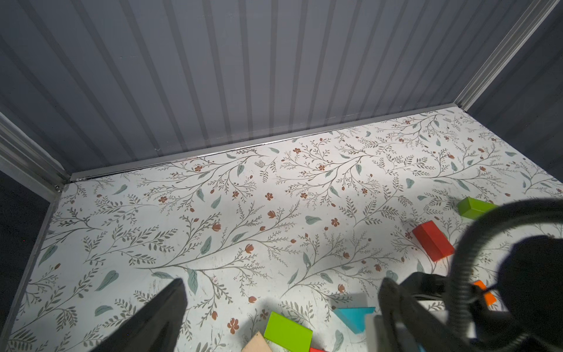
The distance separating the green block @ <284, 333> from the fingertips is 22cm.
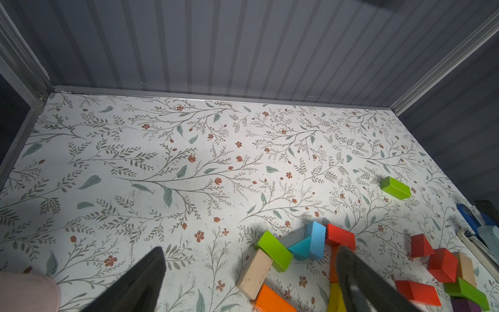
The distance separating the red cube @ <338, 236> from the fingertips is 31cm.
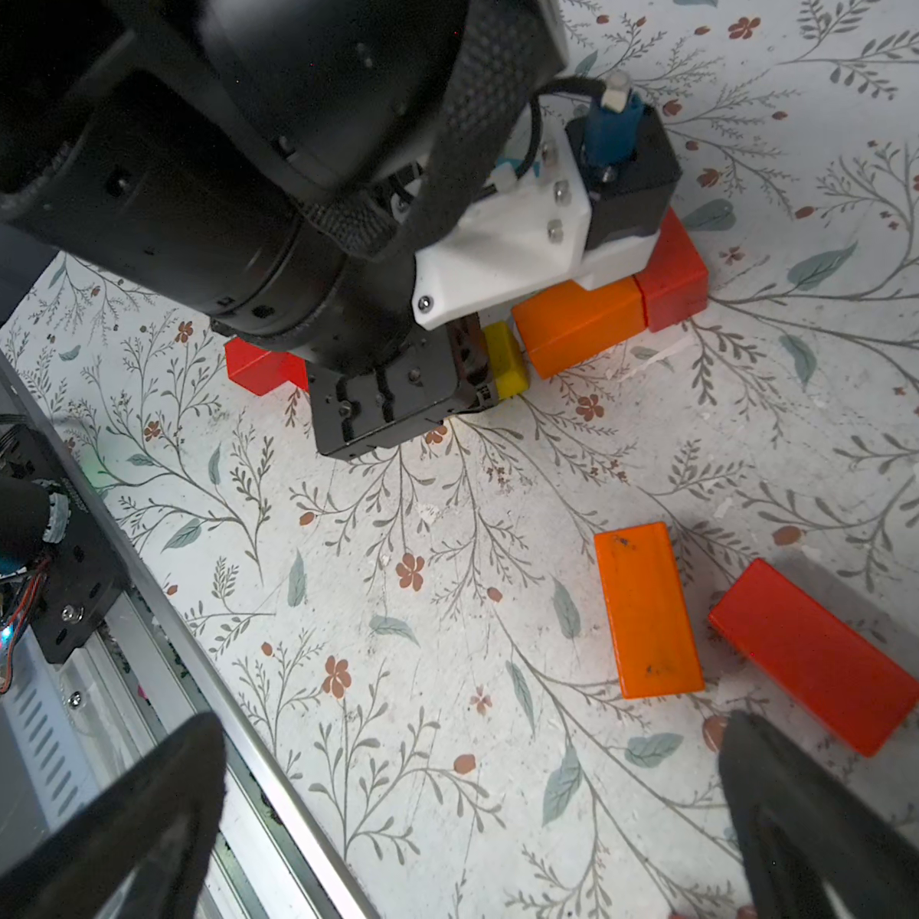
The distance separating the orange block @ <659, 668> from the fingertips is 12cm.
